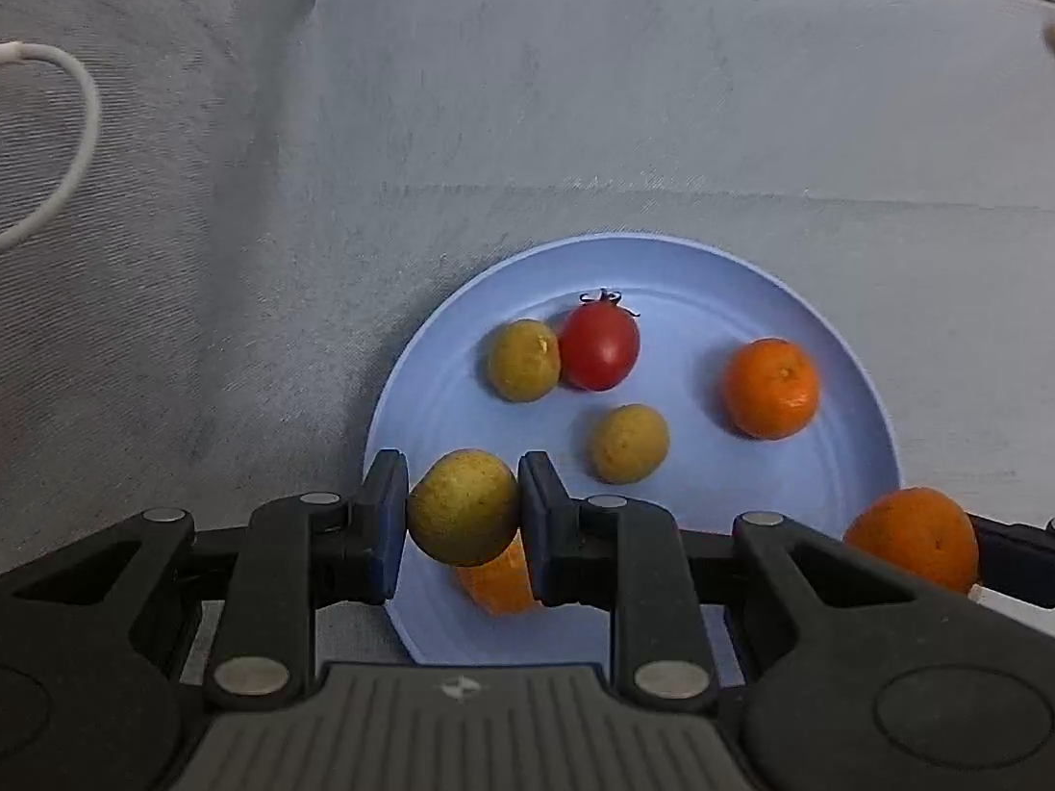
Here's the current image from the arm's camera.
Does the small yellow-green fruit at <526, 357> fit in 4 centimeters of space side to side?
Yes

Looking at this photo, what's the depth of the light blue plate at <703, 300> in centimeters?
~28.1 centimeters

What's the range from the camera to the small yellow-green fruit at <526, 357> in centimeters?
~25.2 centimeters

